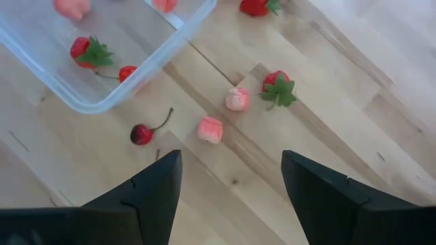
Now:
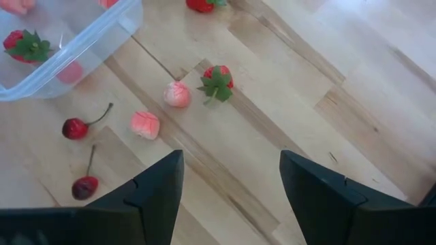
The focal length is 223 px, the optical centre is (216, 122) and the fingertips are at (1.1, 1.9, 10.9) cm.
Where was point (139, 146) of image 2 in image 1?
[202, 150]
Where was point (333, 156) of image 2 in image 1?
[380, 155]
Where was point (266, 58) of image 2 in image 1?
[318, 62]
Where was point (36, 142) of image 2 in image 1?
[103, 148]
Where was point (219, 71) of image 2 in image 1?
[283, 78]
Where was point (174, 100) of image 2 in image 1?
[239, 106]
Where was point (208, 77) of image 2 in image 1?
[271, 83]
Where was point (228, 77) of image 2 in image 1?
[291, 84]
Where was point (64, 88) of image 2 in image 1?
[129, 96]
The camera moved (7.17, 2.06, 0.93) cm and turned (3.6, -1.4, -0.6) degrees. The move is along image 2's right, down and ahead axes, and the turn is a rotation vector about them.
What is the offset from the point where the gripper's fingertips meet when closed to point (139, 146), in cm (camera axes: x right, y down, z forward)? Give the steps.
Same point in image 1: (202, 150)
Lens distortion: small
Corrected for the turn = (202, 150) rotated by (-3.6, 1.4, 0.6) degrees = (207, 164)
Parallax in x = 207 − 139 = 68 px
Pixels from centre = 207 − 216 = -9 px
Depth = (focal length × move right − pixels from centre × move ahead) ÷ parallax = (223 × 7.17 − (-9) × 0.93) ÷ 68 = (1598.91 − (-8.37)) ÷ 68 = 1607.28 ÷ 68 = 23.6 cm
Right of the camera = (x − centre x) × depth ÷ focal length = (139 − 216) × 23.6 ÷ 223 = -8.1 cm
Down from the camera = (y − centre y) × depth ÷ focal length = (146 − 122) × 23.6 ÷ 223 = 2.5 cm
From the fingertips = (right, down, depth) − fingertips = (-8.1, 2.5, 23.6) − (1.1, 1.9, 10.9) = (-9.2, 0.6, 12.7) cm
Would closing now pinch that exact spot? no
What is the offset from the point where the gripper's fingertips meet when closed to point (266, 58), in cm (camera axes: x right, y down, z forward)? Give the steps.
Same point in image 1: (318, 62)
Lens distortion: small
Corrected for the turn = (318, 62) rotated by (-3.6, 1.4, 0.6) degrees = (324, 77)
Parallax in x = 324 − 266 = 58 px
Pixels from centre = 324 − 216 = 108 px
Depth = (focal length × move right − pixels from centre × move ahead) ÷ parallax = (223 × 7.17 − 108 × 0.93) ÷ 58 = (1598.91 − 100.44) ÷ 58 = 1498.47 ÷ 58 = 25.8 cm
Right of the camera = (x − centre x) × depth ÷ focal length = (266 − 216) × 25.8 ÷ 223 = 5.8 cm
Down from the camera = (y − centre y) × depth ÷ focal length = (58 − 122) × 25.8 ÷ 223 = -7.4 cm
From the fingertips = (right, down, depth) − fingertips = (5.8, -7.4, 25.8) − (1.1, 1.9, 10.9) = (4.7, -9.3, 14.9) cm
Would closing now pinch that exact spot? no
